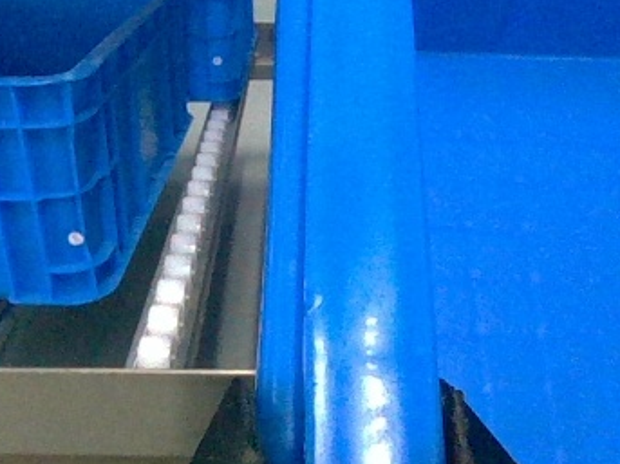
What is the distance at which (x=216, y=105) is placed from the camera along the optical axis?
34.85 inches

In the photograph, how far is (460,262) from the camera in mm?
260

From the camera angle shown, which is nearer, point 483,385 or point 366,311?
point 366,311

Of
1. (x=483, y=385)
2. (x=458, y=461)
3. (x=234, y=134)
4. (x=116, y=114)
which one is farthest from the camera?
(x=234, y=134)

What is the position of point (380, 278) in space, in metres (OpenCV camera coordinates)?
(0.009, 0.006, 0.090)

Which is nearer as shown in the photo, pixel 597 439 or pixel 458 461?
pixel 458 461

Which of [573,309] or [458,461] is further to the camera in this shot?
[573,309]

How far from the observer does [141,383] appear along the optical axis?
1.458 ft

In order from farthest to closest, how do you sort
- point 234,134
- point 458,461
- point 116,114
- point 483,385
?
point 234,134 > point 116,114 > point 483,385 > point 458,461

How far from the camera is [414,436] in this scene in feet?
0.260

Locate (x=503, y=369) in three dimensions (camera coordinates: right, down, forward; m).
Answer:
(0.063, 0.045, 0.240)

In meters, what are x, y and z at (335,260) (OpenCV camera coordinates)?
(0.003, 0.004, 0.091)

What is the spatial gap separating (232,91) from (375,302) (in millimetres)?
810

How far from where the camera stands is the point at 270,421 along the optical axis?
0.277ft

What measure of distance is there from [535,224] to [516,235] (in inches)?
0.40

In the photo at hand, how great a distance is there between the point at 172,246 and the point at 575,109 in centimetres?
37.9

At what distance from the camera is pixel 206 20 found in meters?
0.838

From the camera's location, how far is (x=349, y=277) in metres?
0.090

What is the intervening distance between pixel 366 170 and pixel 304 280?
18 mm

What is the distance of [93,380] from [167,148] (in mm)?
334

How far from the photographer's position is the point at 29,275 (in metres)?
0.516

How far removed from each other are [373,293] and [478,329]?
164mm

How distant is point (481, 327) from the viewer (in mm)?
244
